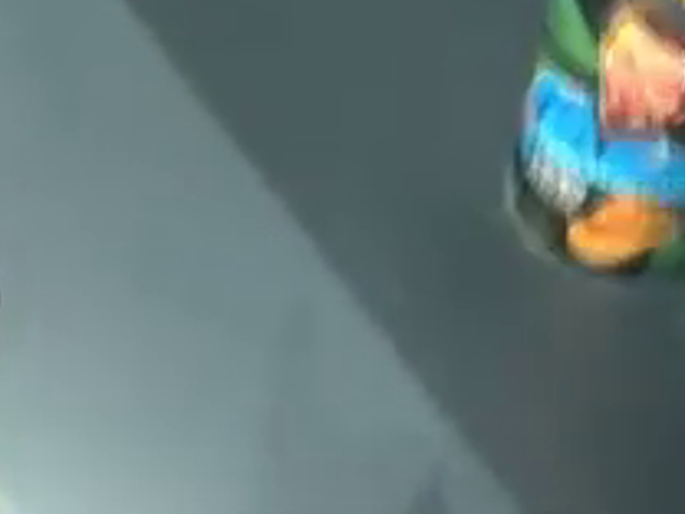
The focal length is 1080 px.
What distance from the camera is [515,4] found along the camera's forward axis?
410mm

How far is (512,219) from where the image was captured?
363 mm

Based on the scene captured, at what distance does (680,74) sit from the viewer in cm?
26.6

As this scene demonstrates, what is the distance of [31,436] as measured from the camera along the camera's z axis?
1.066 ft

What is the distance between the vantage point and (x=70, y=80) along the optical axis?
0.392 m

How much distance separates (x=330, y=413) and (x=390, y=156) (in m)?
0.098

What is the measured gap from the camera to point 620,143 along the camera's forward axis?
0.970ft

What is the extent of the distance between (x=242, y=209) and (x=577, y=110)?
0.402 ft

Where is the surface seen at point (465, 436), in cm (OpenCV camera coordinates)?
(3.7, 5.4, 32.3)

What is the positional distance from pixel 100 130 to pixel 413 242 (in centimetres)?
11.8

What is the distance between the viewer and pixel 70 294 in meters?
0.349

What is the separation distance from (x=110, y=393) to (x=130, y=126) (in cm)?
10.1

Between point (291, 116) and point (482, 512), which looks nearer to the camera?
point (482, 512)

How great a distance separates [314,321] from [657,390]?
10.8cm

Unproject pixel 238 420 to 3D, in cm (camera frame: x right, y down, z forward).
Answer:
(-3.1, 5.0, 32.7)

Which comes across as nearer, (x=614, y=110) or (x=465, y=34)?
(x=614, y=110)

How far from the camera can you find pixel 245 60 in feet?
1.304

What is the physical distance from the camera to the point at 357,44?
1.316 ft

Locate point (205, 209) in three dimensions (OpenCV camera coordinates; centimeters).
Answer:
(-4.6, -1.6, 36.6)

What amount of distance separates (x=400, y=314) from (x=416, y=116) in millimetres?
79
